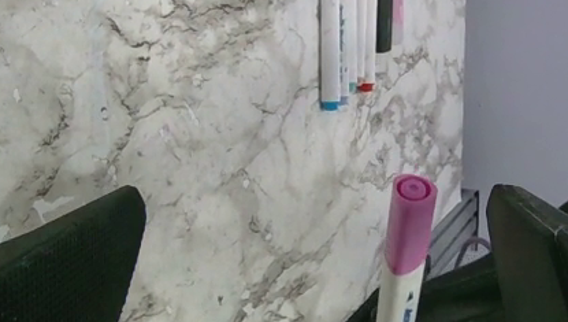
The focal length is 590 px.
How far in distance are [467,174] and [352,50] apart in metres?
0.454

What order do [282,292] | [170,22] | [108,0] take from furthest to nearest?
1. [282,292]
2. [170,22]
3. [108,0]

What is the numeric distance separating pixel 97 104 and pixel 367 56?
10.03 inches

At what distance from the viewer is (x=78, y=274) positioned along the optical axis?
117 millimetres

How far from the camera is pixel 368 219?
51.5 centimetres

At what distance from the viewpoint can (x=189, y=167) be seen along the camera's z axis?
1.004 feet

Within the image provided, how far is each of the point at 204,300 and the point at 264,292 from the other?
0.060 m

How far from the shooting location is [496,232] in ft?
0.458

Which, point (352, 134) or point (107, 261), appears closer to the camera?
point (107, 261)

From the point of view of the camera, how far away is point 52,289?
107 mm

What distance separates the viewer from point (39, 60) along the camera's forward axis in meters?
0.226

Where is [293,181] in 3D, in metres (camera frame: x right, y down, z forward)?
(0.007, 0.013, 0.397)

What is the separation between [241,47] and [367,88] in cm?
16.2

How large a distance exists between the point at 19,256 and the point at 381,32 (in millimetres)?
408

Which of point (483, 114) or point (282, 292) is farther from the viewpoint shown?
point (483, 114)

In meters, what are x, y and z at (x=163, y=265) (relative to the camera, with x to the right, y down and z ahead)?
(-0.057, 0.050, 0.297)

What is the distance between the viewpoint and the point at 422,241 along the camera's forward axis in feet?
0.540

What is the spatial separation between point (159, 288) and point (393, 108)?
31.3cm

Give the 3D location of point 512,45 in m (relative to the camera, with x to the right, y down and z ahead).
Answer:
(0.298, -0.150, 0.742)

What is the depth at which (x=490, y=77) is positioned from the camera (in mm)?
767

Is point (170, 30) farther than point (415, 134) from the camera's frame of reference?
No

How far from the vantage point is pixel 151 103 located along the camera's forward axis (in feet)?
0.913

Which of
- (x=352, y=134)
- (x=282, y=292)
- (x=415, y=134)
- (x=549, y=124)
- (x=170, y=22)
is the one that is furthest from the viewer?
(x=549, y=124)
